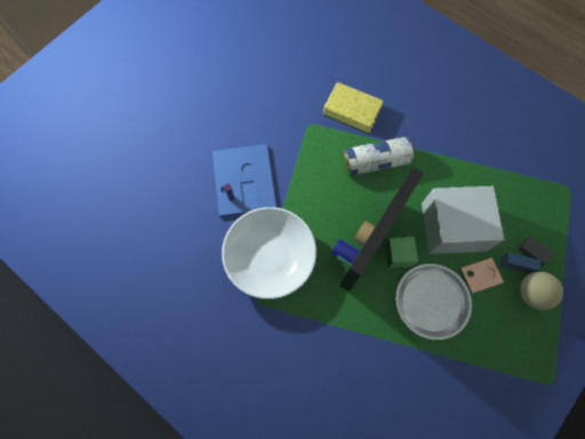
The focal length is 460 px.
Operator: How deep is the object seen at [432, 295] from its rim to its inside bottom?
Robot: 1.3cm
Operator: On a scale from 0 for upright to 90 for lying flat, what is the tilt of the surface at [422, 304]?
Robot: 90°
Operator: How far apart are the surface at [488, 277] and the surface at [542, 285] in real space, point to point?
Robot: 9.1cm
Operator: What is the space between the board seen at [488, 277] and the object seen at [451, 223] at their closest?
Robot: 1.5cm
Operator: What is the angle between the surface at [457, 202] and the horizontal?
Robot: 0°
